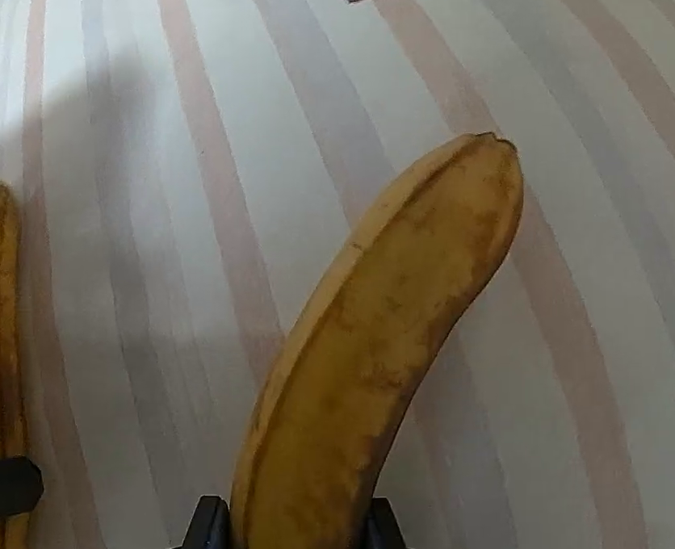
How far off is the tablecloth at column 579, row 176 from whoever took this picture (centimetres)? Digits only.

12.6

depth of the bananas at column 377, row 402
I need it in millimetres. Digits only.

104

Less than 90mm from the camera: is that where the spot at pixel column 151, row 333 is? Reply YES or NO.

NO.

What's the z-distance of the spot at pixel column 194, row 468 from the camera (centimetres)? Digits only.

12.9

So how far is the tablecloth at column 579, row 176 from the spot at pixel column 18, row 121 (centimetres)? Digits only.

22.7

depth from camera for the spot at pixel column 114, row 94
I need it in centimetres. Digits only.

17.7

